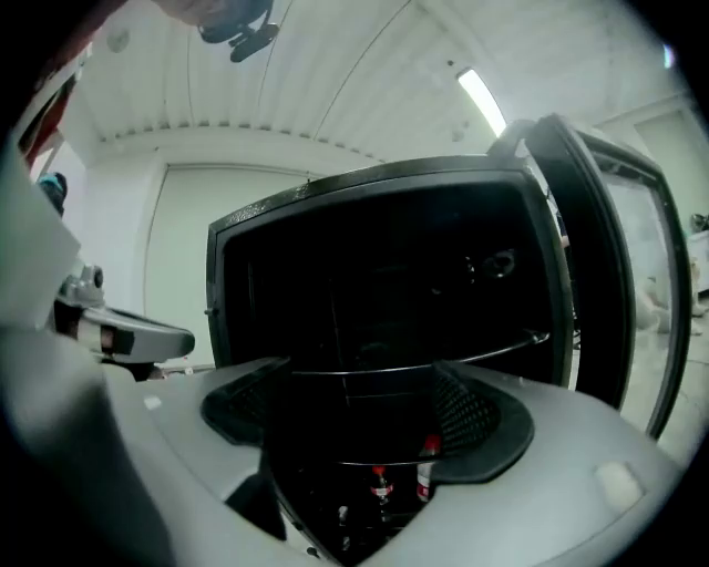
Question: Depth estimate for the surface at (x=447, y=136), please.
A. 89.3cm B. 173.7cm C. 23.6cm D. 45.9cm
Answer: B. 173.7cm

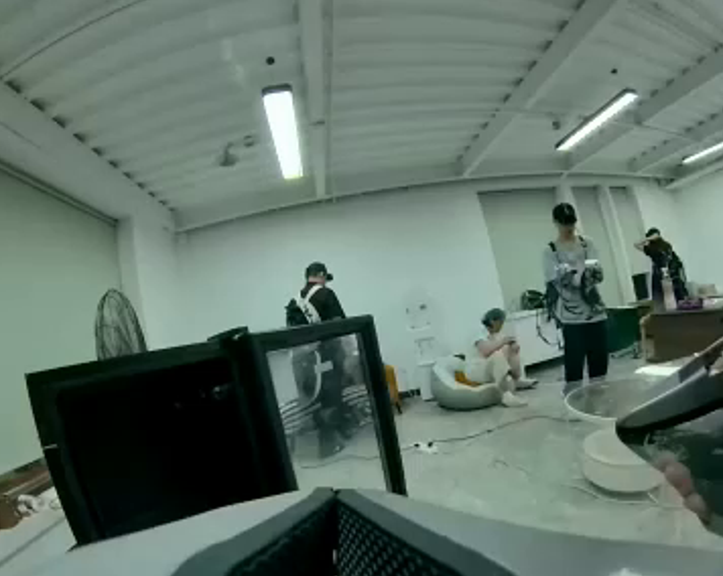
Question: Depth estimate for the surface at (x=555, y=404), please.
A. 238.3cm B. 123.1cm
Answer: A. 238.3cm

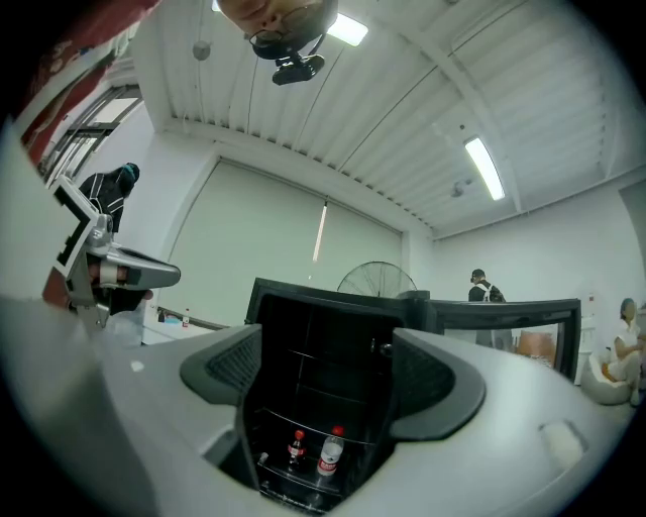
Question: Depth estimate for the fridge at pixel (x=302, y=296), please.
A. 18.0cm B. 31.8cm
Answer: B. 31.8cm

